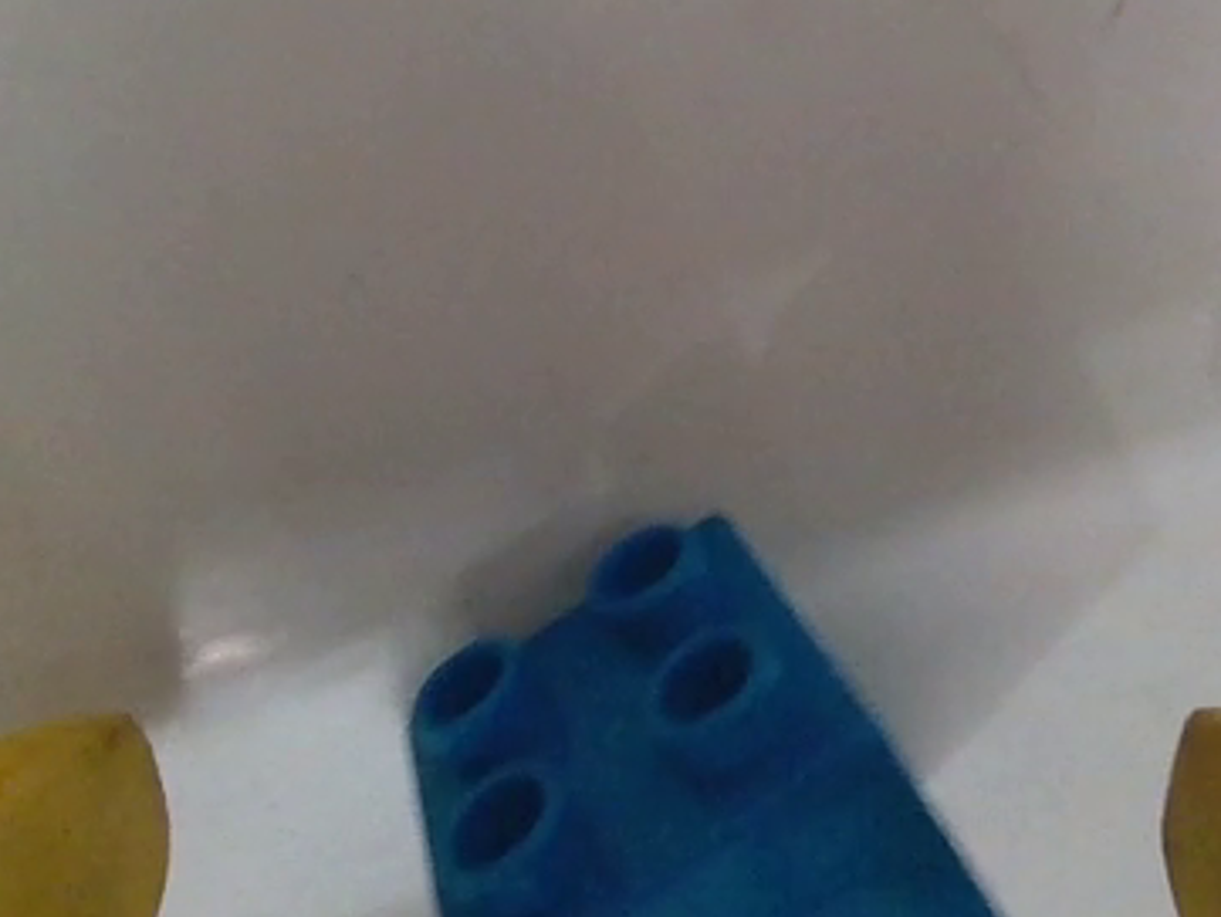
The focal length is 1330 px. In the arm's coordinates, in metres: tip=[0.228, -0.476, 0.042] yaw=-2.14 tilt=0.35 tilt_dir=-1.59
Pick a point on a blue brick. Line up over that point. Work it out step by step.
Blue brick: pixel (708, 847)
Spot straight below the gripper: (663, 780)
Offset right in the picture: about 0.000 m
Offset up in the picture: about 0.004 m
Picture right, in the arm's axes = (cos(yaw), sin(yaw)) = (cos(-2.14), sin(-2.14)) = (-0.539, -0.842)
Picture up, in the arm's axes = (-sin(yaw), cos(yaw)) = (0.842, -0.539)
Move = offset right * picture right + offset up * picture up = 0.000 * (-0.539, -0.842) + 0.004 * (0.842, -0.539) = (0.003, -0.002) m
Target = tip + move = (0.228, -0.476) + (0.003, -0.002) = (0.231, -0.478) m
Distance to move = sqrt(0.003^2 + (-0.002)^2) = 0.004 m
Already lined up (within 0.02 m)? 0.004 < 0.02, so yes
